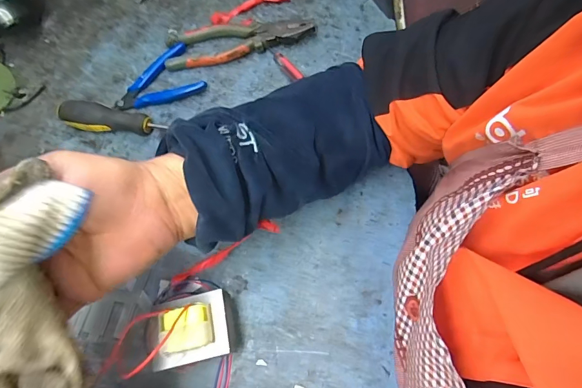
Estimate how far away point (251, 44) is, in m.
0.49
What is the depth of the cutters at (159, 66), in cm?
48.7
